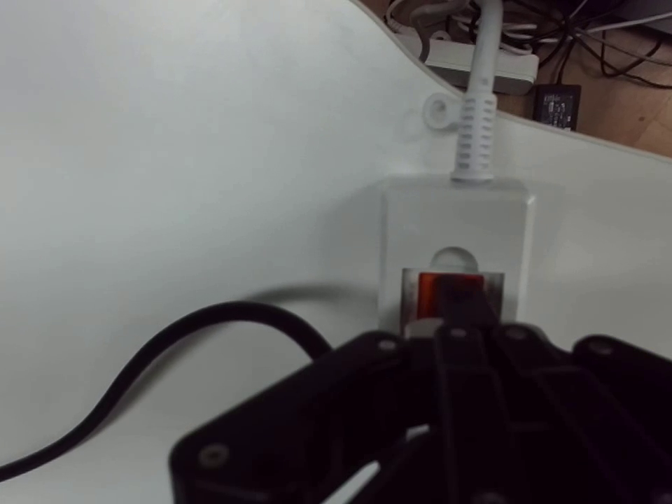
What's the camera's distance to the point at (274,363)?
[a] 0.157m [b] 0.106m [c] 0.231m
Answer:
c
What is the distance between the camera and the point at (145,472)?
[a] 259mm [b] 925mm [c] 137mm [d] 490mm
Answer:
a
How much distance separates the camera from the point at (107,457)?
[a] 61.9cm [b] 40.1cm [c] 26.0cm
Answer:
c
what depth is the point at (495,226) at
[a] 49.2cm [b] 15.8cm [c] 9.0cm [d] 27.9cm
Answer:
b
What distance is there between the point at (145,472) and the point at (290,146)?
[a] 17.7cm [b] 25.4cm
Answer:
a
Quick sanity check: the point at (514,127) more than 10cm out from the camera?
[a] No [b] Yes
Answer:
b
